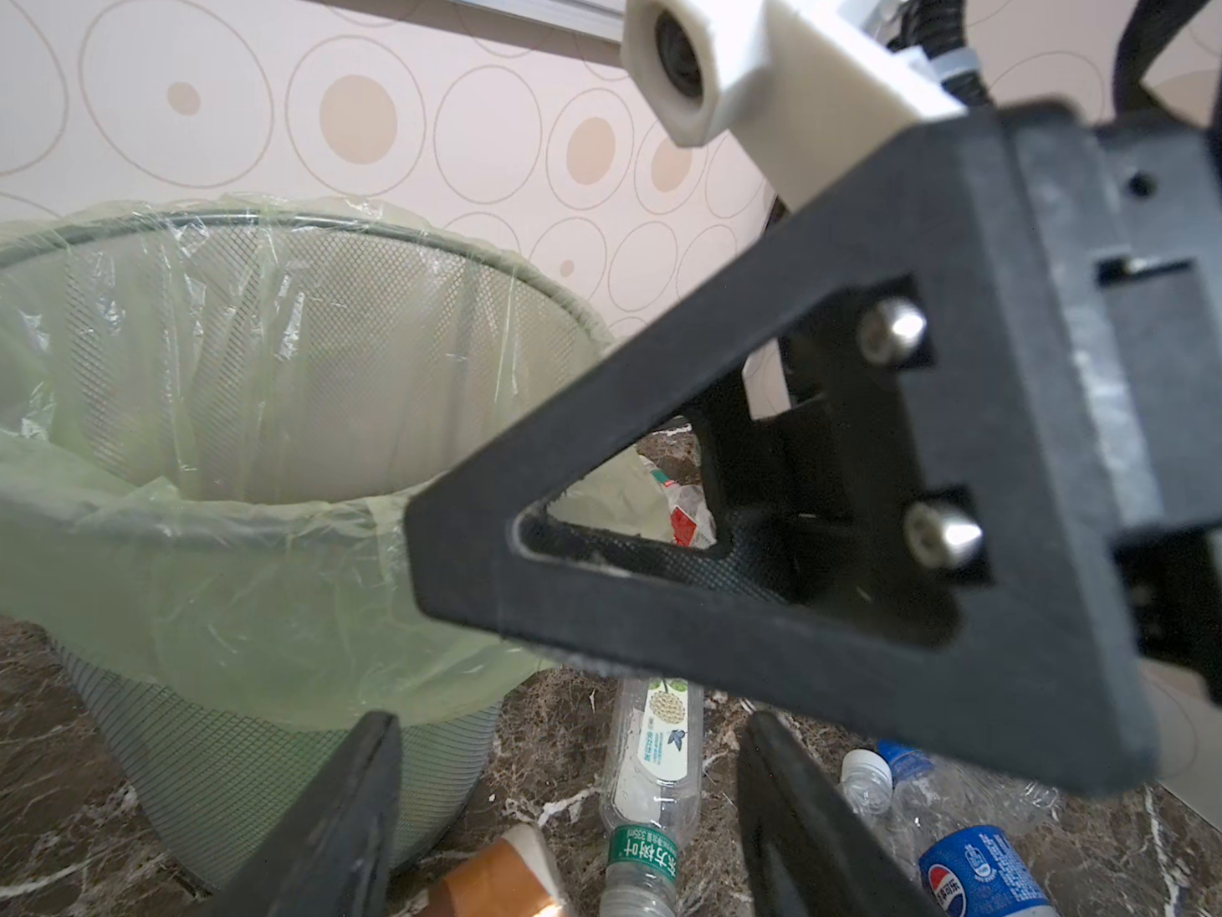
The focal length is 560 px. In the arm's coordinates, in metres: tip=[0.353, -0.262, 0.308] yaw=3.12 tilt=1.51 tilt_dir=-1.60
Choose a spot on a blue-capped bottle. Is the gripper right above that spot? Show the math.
Blue-capped bottle: pixel (956, 867)
Spot straight below the gripper: (563, 747)
Offset right in the image: about 0.296 m
Offset up in the image: about 0.110 m, after correcting for the viewing angle (in raw pixels, the point is below the landing spot)
Image right, in the arm's axes = (cos(yaw), sin(yaw)) = (cos(3.12), sin(3.12)) = (-1.000, 0.022)
Image up, in the arm's axes = (-sin(yaw), cos(yaw)) = (-0.022, -1.000)
Move = offset right * image right + offset up * image up = 0.296 * (-1.000, 0.022) + 0.110 * (-0.022, -1.000) = (-0.298, -0.103) m
Target = tip + move = (0.353, -0.262) + (-0.298, -0.103) = (0.055, -0.365) m
Distance to move = sqrt((-0.298)^2 + (-0.103)^2) = 0.315 m
Lined up (within 0.02 m)? 0.315 >= 0.02, so no
